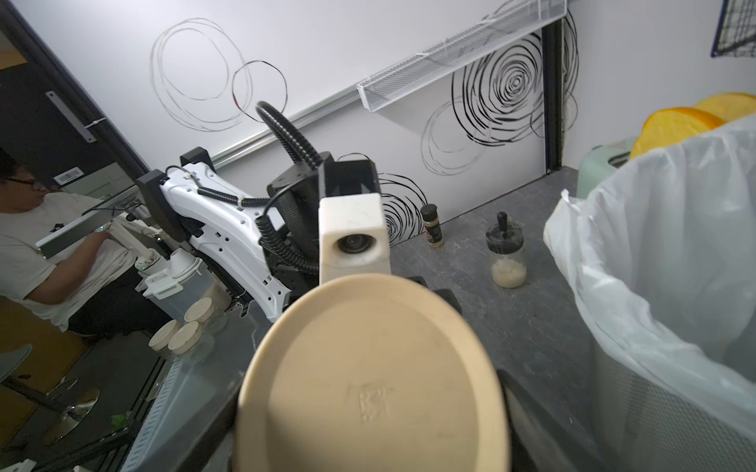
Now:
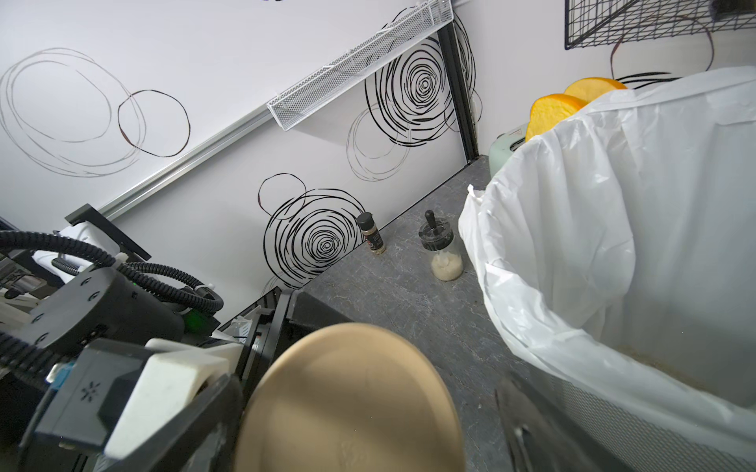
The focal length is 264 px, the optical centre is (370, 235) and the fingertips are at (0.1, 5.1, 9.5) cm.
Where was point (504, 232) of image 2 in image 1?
[604, 240]
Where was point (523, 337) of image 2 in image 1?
[621, 340]
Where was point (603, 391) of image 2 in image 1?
[707, 407]
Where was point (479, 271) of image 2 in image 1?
[570, 274]
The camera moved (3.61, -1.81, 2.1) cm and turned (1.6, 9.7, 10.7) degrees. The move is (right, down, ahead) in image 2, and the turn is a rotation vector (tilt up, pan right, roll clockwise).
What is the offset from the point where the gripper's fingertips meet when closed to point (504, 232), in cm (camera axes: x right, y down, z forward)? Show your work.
In image 1: (604, 240)
Lens distortion: small
Corrected for the turn = (604, 240) rotated by (-1.6, -9.7, -10.7) degrees = (532, 212)
Parallax in x = 532 − 504 = 28 px
Pixels from centre = 532 − 370 = 162 px
Depth = (focal length × move right − pixels from centre × move ahead) / parallax = (264 × 3.61 − 162 × 2.1) / 28 = (953.04 − 340.2) / 28 = 612.84 / 28 = 21.9 cm
Right of the camera = (x − centre x) × depth / focal length = (504 − 370) × 21.9 / 264 = 11.1 cm
Down from the camera = (y − centre y) × depth / focal length = (232 − 235) × 21.9 / 264 = -0.2 cm
From the fingertips = (right, down, depth) − fingertips = (11.1, -0.2, 21.9) − (0.1, 5.1, 9.5) = (11.0, -5.3, 12.4) cm
Between the fingers? no
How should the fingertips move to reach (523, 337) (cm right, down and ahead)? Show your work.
In image 1: (621, 340)
Lens distortion: small
Corrected for the turn = (621, 340) rotated by (-1.6, -9.7, -10.7) degrees = (562, 295)
Parallax in y = 295 − 337 = -42 px
Pixels from centre = 295 − 235 = 60 px
Depth = (focal length × move down − pixels from centre × move ahead) / parallax = (264 × (-1.81) − 60 × 2.1) / (-42) = (-477.84 − 126) / (-42) = -603.84 / (-42) = 14.4 cm
Right of the camera ≈ 8.4 cm
Down from the camera ≈ 5.2 cm
From the fingertips = (right, down, depth) − fingertips = (8.4, 5.2, 14.4) − (0.1, 5.1, 9.5) = (8.3, 0.1, 4.9) cm
Between the fingers? no
